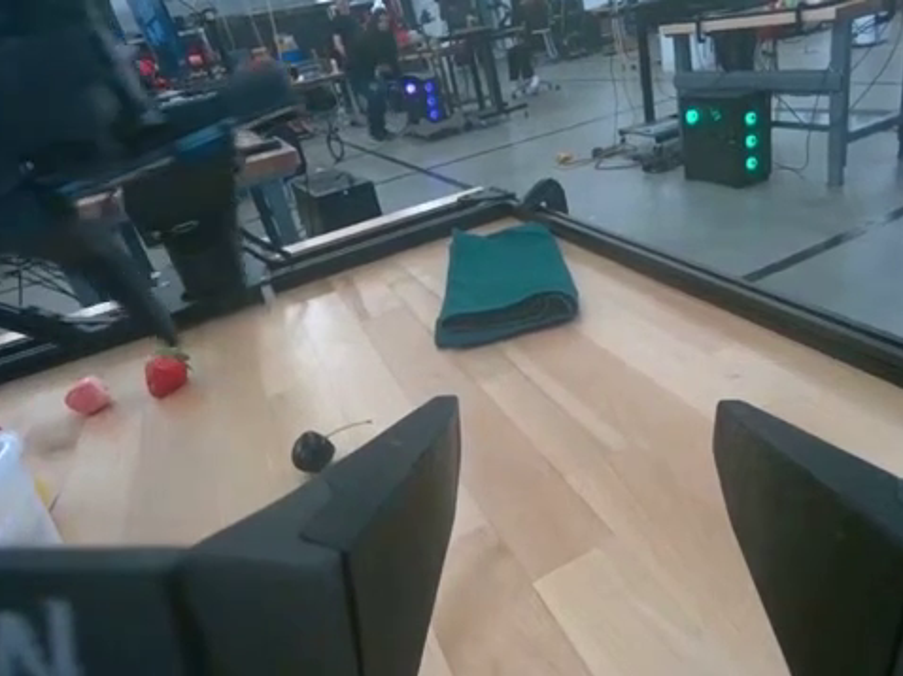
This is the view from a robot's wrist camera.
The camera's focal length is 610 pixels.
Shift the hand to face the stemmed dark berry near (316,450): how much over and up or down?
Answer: left 145 millimetres, then down 146 millimetres
